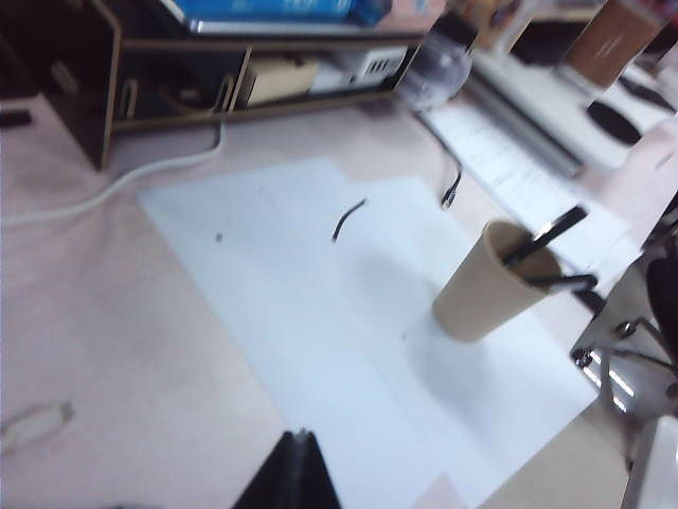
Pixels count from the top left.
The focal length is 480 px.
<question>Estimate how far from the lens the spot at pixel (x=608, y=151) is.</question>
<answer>73.3 cm.</answer>
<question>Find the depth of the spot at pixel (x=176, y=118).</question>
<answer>37.8 cm.</answer>
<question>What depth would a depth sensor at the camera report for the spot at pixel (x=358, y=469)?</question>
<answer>31.0 cm.</answer>
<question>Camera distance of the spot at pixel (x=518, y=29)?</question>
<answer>76.5 cm.</answer>
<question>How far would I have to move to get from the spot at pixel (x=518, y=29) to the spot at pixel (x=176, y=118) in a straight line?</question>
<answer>61.3 cm.</answer>
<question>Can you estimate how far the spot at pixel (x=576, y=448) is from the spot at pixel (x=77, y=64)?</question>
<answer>154.1 cm.</answer>
